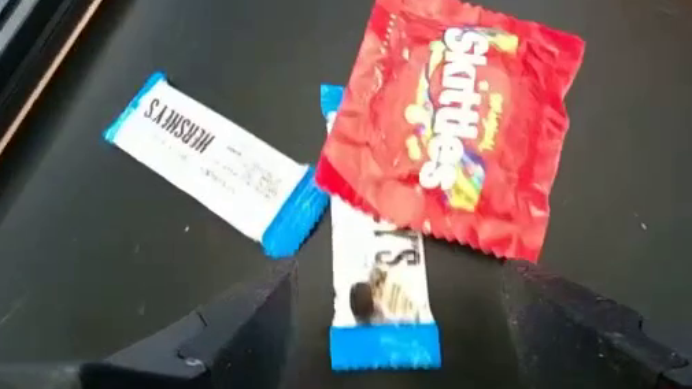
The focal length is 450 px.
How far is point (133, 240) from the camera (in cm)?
16.7
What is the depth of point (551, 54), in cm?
15.2
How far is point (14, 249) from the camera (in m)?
0.175
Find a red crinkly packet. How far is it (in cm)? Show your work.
Position in the image: (441, 151)
Edges: (346, 88), (559, 152)
Size in pixels = √((559 - 346)² + (152 - 88)²) = 222 px
Physical size ≈ 7.4 cm
Distance = focal length · physical size / size in pixels = 450 · 7.4 / 222 = 15.0 cm
